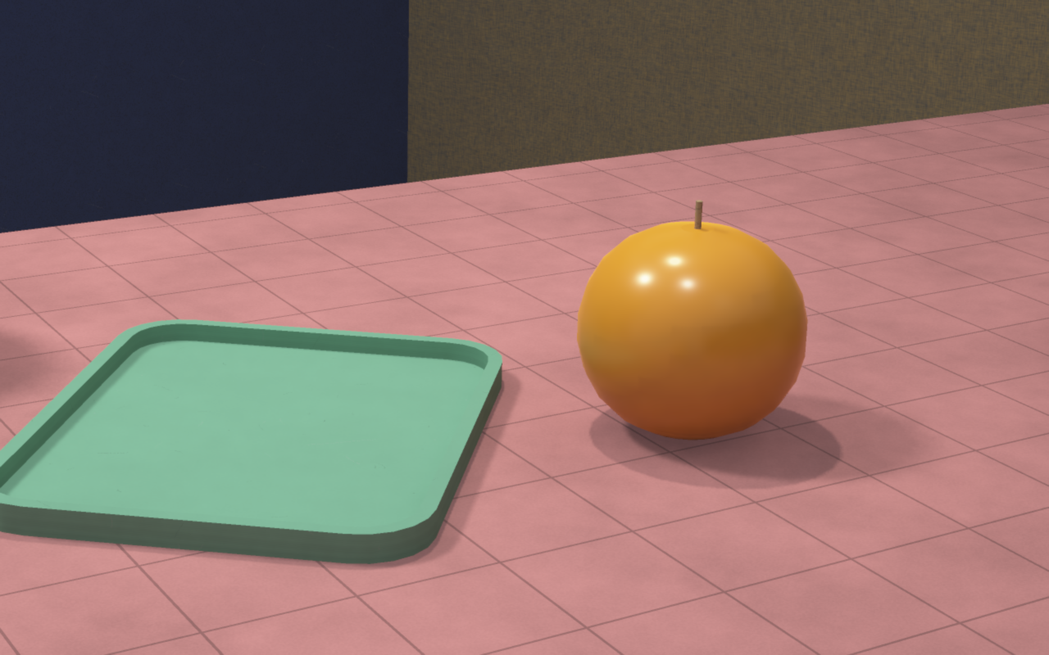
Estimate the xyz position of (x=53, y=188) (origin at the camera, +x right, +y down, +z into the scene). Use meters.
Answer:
(-0.798, -0.236, 3.420)

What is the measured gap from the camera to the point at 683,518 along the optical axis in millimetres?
673

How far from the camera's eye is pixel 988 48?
3247 mm

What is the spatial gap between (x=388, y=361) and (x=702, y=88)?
2.874 m

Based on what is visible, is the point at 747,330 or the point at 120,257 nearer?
the point at 747,330

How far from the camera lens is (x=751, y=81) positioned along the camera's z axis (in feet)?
11.642

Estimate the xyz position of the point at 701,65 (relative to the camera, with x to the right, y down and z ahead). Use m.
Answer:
(0.316, -0.468, 3.608)

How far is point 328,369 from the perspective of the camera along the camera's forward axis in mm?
792

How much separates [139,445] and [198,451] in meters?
0.022

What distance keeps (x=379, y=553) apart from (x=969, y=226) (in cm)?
49.3

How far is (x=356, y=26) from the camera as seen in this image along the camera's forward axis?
3912 mm

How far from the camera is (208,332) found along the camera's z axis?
0.817m

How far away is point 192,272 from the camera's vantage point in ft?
3.009

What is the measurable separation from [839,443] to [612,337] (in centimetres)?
9.8

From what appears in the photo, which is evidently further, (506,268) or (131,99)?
(131,99)

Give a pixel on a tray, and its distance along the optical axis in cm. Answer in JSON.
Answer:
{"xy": [255, 442], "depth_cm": 71.8}

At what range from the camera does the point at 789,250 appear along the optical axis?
0.976 m

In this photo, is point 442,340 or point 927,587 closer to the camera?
point 927,587
